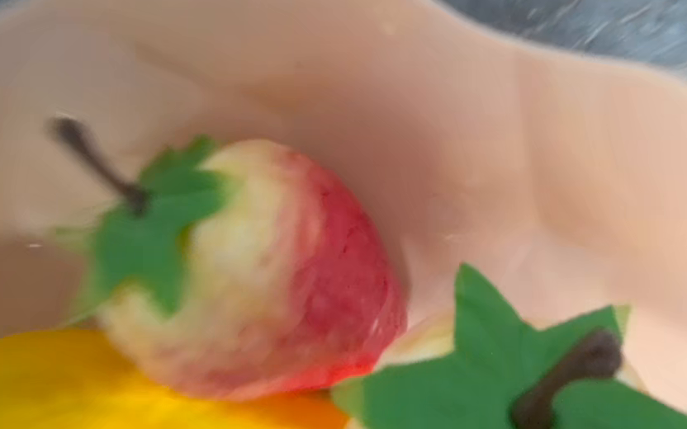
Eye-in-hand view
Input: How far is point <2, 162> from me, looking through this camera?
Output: 150 millimetres
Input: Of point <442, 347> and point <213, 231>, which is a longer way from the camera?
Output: Point <213, 231>
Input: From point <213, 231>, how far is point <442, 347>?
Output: 47 millimetres
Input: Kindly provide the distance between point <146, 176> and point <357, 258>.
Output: 41 millimetres
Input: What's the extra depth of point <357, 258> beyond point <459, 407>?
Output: 46 millimetres
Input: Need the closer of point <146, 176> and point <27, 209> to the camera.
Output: Point <146, 176>
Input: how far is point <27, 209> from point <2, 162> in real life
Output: 15 millimetres
